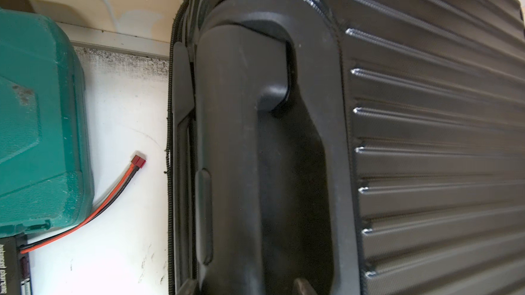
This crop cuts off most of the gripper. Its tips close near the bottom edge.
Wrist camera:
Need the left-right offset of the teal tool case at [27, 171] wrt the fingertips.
Left 192 mm
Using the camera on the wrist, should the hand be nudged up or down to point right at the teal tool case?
Up
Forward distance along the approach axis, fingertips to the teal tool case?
94 mm
